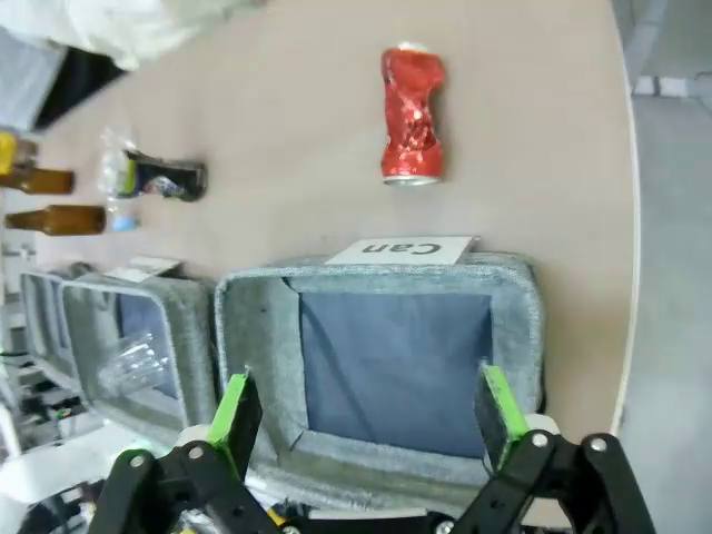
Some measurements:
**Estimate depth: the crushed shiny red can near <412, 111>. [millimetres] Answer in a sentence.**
Relative to the camera, the crushed shiny red can near <412, 111> sits at a depth of 318 mm.

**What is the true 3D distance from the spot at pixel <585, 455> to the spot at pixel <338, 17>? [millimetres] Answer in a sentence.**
Between the spot at pixel <585, 455> and the spot at pixel <338, 17>, the distance is 459 mm.

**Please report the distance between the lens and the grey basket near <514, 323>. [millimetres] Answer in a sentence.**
From the lens, the grey basket near <514, 323> is about 319 mm away.

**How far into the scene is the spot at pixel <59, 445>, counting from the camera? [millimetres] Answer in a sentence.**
Seen from the camera, the spot at pixel <59, 445> lies at a depth of 710 mm.

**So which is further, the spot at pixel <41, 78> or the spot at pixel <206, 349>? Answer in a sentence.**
From the camera's viewpoint, the farther of the spot at pixel <41, 78> and the spot at pixel <206, 349> is the spot at pixel <41, 78>.

